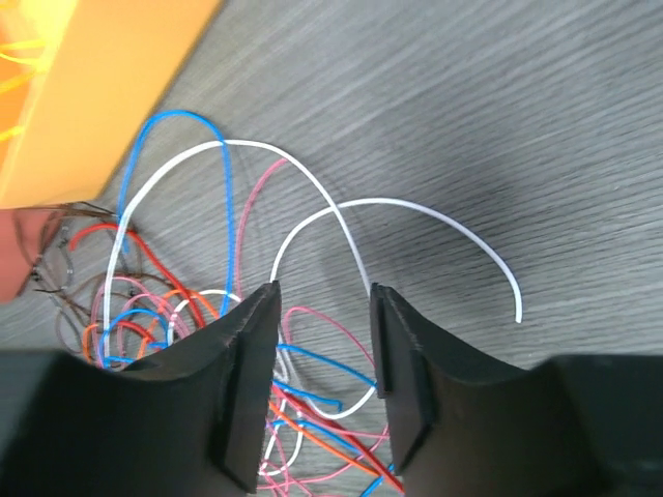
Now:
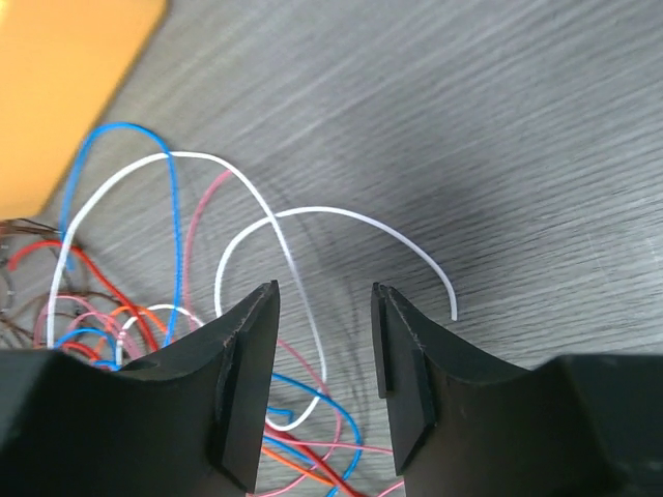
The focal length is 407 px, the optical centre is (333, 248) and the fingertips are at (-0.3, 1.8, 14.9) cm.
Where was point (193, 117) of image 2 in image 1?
[248, 105]
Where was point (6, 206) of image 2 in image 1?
[65, 191]
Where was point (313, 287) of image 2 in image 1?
[367, 278]
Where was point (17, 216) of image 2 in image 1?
[76, 200]
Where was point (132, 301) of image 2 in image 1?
[184, 285]
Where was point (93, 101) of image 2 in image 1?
[152, 90]
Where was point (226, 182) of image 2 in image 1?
[280, 171]
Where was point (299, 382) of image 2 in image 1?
[357, 371]
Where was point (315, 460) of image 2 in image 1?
[362, 450]
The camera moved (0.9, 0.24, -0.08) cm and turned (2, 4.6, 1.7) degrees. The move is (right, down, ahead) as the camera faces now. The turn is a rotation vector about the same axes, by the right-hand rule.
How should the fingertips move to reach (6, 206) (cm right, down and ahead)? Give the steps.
Match in image 1: (65, 191)
Lens distortion: small
Without the rotation = (65, 191) rotated by (-2, -4.6, -1.7) degrees = (15, 211)
Shift in x = 15 − 6 = 9 px, too small to triangulate
Estimated depth ≈ 22.8 cm
Right of the camera ≈ -18.5 cm
Down from the camera ≈ -2.4 cm
From the fingertips = (right, down, depth) − fingertips = (-18.5, -2.4, 22.8) − (-0.3, 1.8, 14.9) = (-18.2, -4.2, 7.9) cm
Would the fingertips close on that exact spot? no
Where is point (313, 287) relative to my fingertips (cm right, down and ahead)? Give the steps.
Match in image 1: (367, 278)
Lens distortion: small
Without the rotation = (367, 278) rotated by (-2, -4.6, -1.7) degrees = (335, 292)
Shift in x = 335 − 313 = 22 px
Pixels from centre = 335 − 333 = 2 px
Depth = (focal length × move right − pixels from centre × move ahead) / shift = (407 × 0.9 − 2 × (-0.08)) / 22 = (366.3 − (-0.16)) / 22 = 366.46 / 22 = 16.7 cm
Right of the camera = (x − centre x) × depth / focal length = (313 − 333) × 16.7 / 407 = -0.8 cm
Down from the camera = (y − centre y) × depth / focal length = (287 − 248) × 16.7 / 407 = 1.6 cm
From the fingertips = (right, down, depth) − fingertips = (-0.8, 1.6, 16.7) − (-0.3, 1.8, 14.9) = (-0.5, -0.2, 1.8) cm
Would the fingertips close on that exact spot? maybe
